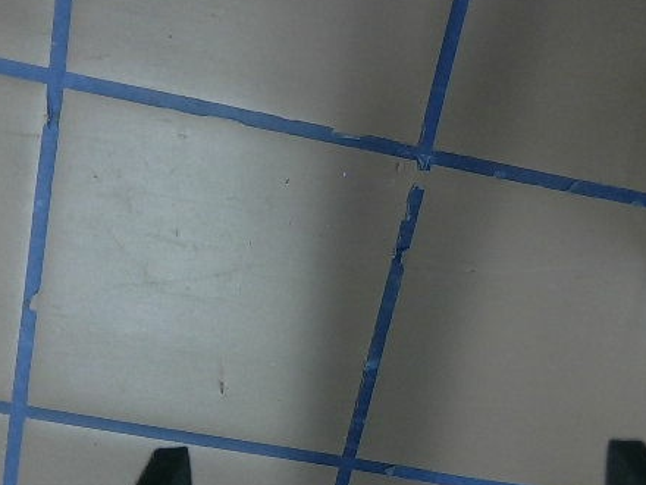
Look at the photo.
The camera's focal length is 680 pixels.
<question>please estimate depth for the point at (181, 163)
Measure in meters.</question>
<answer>It's about 0.442 m away.</answer>
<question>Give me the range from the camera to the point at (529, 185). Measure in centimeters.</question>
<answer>Somewhere near 45.2 cm.</answer>
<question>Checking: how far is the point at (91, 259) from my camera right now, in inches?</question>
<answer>18.1 in from the camera.</answer>
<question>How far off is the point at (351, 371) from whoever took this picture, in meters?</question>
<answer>Depth: 0.489 m.</answer>
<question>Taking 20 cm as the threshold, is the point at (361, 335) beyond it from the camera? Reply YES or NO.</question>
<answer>YES</answer>
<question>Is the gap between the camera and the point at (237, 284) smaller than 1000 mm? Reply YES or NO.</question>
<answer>YES</answer>
